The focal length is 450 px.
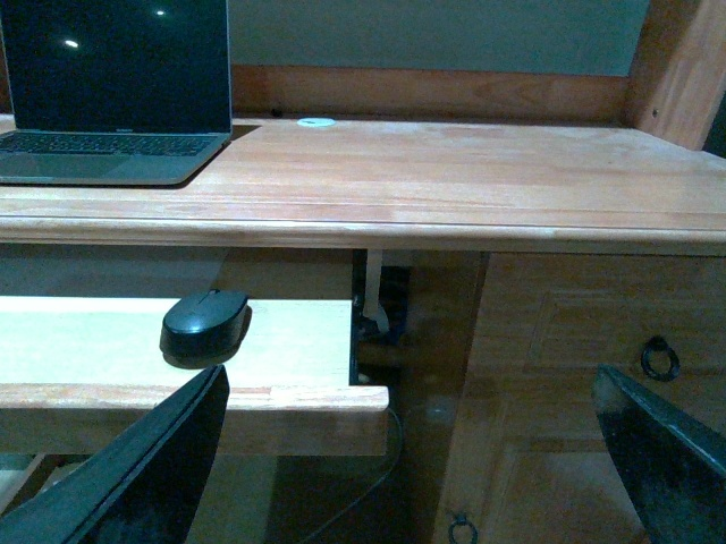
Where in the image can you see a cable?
[399, 436]

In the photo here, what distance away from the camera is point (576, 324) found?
17.71 inches

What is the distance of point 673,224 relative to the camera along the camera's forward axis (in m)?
0.399

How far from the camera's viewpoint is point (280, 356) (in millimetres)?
351

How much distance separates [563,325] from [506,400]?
114mm

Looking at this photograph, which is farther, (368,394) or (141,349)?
(141,349)

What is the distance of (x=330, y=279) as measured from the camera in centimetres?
44.1

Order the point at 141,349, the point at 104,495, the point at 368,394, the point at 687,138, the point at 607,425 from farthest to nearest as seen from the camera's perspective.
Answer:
the point at 687,138 → the point at 141,349 → the point at 368,394 → the point at 607,425 → the point at 104,495

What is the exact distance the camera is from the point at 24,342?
14.06 inches

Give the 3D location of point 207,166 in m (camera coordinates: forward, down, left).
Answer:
(0.518, -0.129, 0.180)

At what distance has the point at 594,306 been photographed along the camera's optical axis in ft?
1.429

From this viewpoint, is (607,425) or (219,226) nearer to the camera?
(607,425)

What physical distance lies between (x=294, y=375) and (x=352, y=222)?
136 mm

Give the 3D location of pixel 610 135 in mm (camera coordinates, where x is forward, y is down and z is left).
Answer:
(710, -225, -392)

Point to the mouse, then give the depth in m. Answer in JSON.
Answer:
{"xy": [205, 324], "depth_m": 0.343}

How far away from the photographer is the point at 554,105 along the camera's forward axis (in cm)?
82.3

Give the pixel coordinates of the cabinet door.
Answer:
(591, 374)

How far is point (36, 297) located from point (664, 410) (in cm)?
48.4

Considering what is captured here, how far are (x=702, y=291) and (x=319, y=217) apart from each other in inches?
14.68

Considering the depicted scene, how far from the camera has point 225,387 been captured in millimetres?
101
